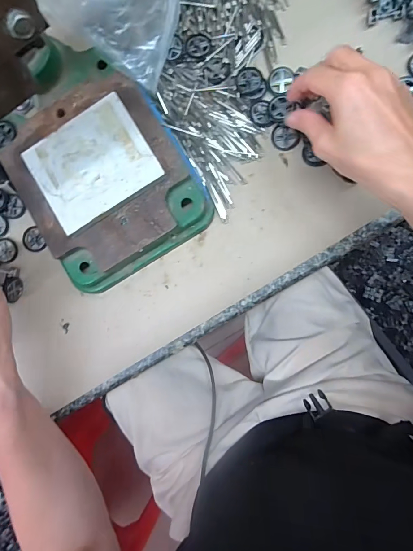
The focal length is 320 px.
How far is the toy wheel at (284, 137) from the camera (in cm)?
32.9
